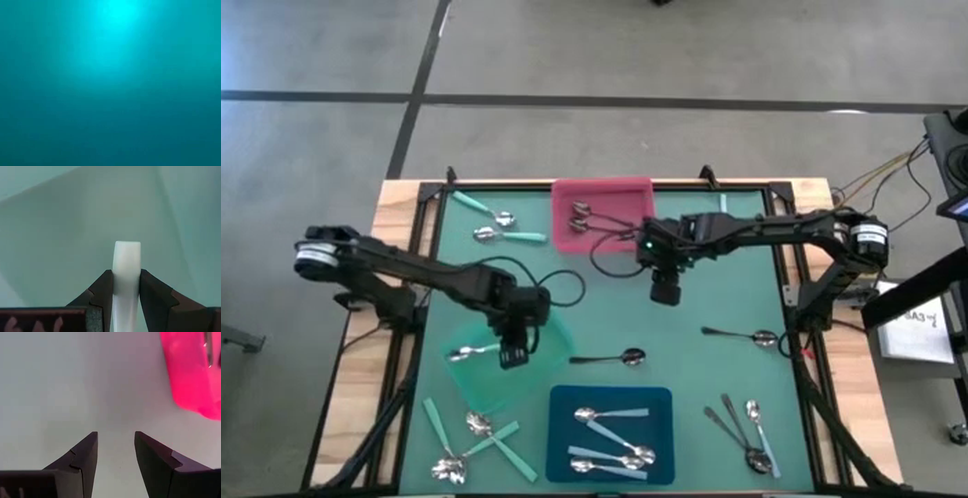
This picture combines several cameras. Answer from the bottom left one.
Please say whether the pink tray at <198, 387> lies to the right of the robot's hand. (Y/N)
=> Y.
